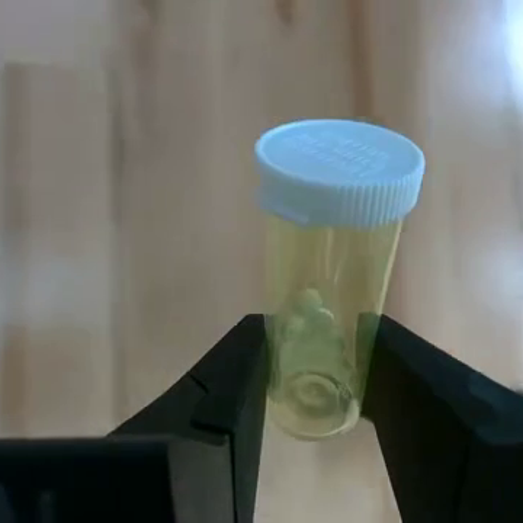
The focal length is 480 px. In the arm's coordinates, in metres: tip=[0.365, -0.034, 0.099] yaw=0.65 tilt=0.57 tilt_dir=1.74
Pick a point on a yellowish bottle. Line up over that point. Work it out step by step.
Yellowish bottle: at (343, 167)
Going straight down, the gripper lands at: (236, 331)
Error right in the image ≈ -0.015 m, after correcting for the viewing angle (in raw pixels, the point is right of the landing spot)
Error up in the image ≈ 0.025 m
Image right, in the arm's axes = (cos(yaw), sin(yaw)) = (cos(0.65), sin(0.65)) = (0.796, 0.605)
Image up, in the arm's axes = (-sin(yaw), cos(yaw)) = (-0.605, 0.796)
Move = error right * image right + error up * image up = -0.015 * (0.796, 0.605) + 0.025 * (-0.605, 0.796) = (-0.027, 0.011) m
New position = tip + move = (0.365, -0.034) + (-0.027, 0.011) = (0.338, -0.023) m
Length of the move = sqrt((-0.027)^2 + 0.011^2) = 0.029 m
Lined up to begin with (within 0.02 m)? 0.029 >= 0.02, so no
